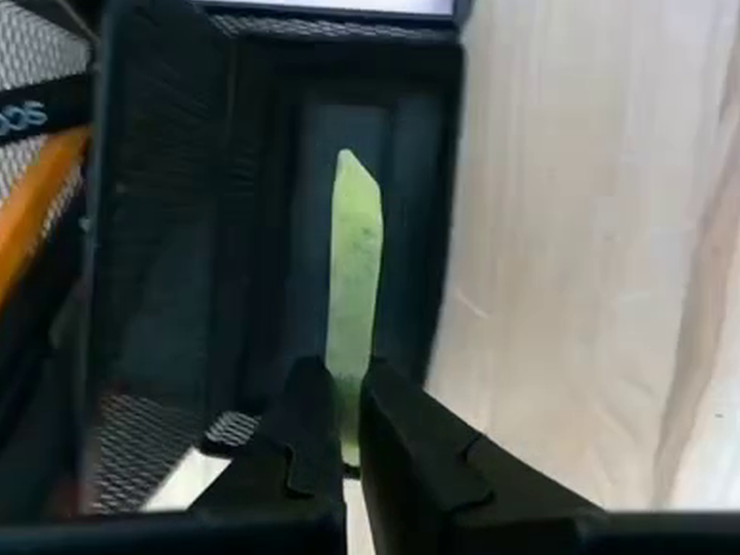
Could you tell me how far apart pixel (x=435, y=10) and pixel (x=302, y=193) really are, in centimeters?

I'd say 6.1cm.

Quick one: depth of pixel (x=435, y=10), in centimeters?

I'd say 16.9cm.

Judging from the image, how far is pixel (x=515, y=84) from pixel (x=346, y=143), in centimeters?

approx 4.8cm

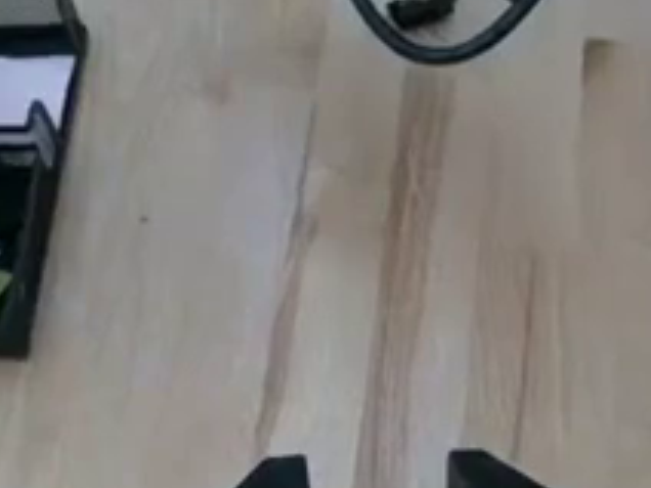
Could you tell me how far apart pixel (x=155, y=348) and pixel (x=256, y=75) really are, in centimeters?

I'd say 17.0cm.

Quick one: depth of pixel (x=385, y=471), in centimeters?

I'd say 44.6cm.

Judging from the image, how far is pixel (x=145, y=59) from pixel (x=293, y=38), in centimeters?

approx 8.5cm

